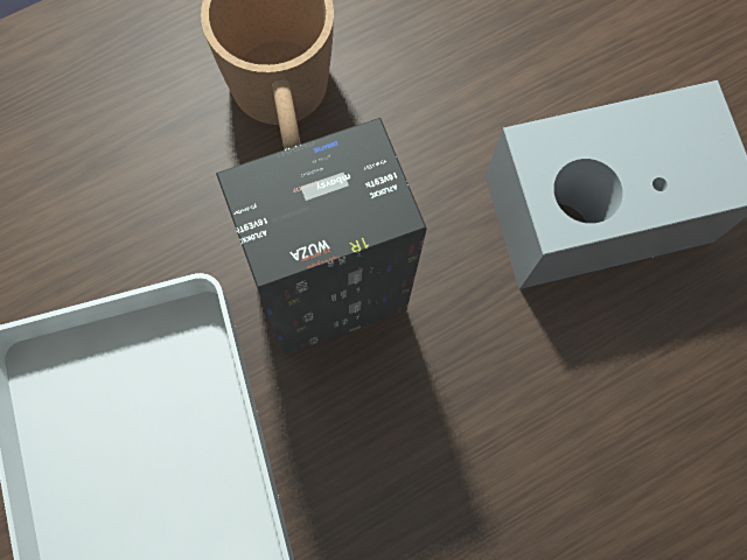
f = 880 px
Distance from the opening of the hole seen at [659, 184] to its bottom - 0.9 cm
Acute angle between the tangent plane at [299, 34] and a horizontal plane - 84 degrees
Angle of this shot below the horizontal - 74 degrees
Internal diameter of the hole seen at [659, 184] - 0.8 cm
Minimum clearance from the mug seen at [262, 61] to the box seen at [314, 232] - 4.0 cm
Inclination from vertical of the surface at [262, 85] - 3 degrees
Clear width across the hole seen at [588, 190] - 3.8 cm
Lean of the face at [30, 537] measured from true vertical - 1 degree
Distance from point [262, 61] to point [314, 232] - 23.3 cm
